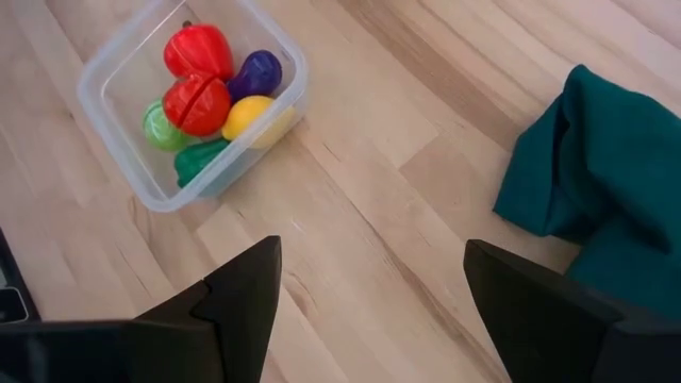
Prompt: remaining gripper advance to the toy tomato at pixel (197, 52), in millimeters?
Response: 225 millimeters

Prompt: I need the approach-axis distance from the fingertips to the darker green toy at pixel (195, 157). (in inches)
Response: 7.3 inches

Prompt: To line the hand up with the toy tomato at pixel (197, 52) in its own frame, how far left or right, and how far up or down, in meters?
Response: Left by 0.133 meters, up by 0.067 meters

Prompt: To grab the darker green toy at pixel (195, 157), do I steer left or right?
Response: Left

